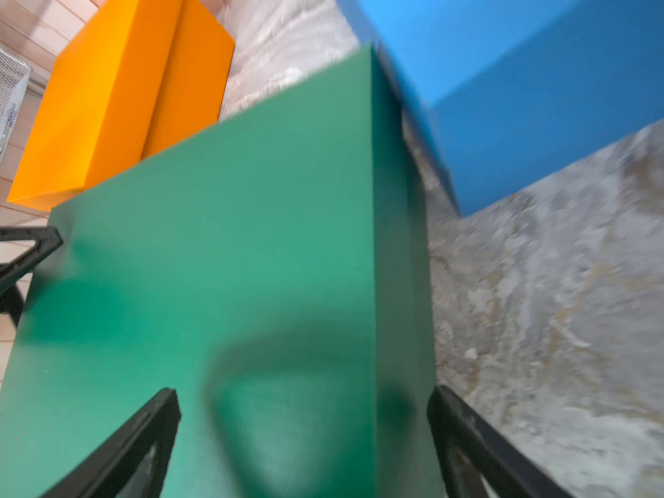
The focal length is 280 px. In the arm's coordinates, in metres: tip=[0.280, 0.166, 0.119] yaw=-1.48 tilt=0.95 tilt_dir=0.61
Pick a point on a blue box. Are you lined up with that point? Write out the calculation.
Blue box: at (527, 81)
Going straight down, the gripper lands at: (308, 404)
Offset right in the picture: about 0.078 m
Offset up in the picture: about 0.092 m
Picture right, in the arm's axes = (cos(yaw), sin(yaw)) = (cos(-1.48), sin(-1.48)) = (0.091, -0.996)
Picture up, in the arm's axes = (-sin(yaw), cos(yaw)) = (0.996, 0.091)
Move = offset right * picture right + offset up * picture up = 0.078 * (0.091, -0.996) + 0.092 * (0.996, 0.091) = (0.099, -0.069) m
New position = tip + move = (0.280, 0.166) + (0.099, -0.069) = (0.379, 0.097) m
Distance to move = sqrt(0.099^2 + (-0.069)^2) = 0.121 m
Lined up (within 0.02 m)? 0.121 >= 0.02, so no
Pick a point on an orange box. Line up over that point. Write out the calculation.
Orange box: at (135, 90)
Going straight down, the gripper lands at: (308, 404)
Offset right in the picture: about -0.213 m
Offset up in the picture: about 0.245 m
Picture right, in the arm's axes = (cos(yaw), sin(yaw)) = (cos(-1.48), sin(-1.48)) = (0.091, -0.996)
Picture up, in the arm's axes = (-sin(yaw), cos(yaw)) = (0.996, 0.091)
Move = offset right * picture right + offset up * picture up = -0.213 * (0.091, -0.996) + 0.245 * (0.996, 0.091) = (0.225, 0.234) m
New position = tip + move = (0.280, 0.166) + (0.225, 0.234) = (0.505, 0.400) m
Distance to move = sqrt(0.225^2 + 0.234^2) = 0.325 m
Lined up already (within 0.02 m)? 0.325 >= 0.02, so no
